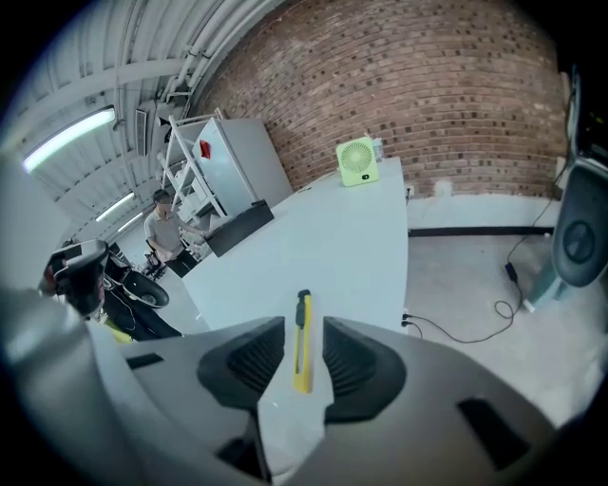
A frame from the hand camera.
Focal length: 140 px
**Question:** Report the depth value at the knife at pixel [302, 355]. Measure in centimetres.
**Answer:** 11 centimetres

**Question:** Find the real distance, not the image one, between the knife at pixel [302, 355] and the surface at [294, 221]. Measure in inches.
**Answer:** 14 inches

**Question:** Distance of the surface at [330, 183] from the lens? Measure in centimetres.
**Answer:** 70 centimetres

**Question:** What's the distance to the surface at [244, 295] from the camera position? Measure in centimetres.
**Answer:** 22 centimetres

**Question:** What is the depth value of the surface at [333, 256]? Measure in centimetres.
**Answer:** 22 centimetres

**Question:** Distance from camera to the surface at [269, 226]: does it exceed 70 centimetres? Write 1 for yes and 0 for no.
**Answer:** 0

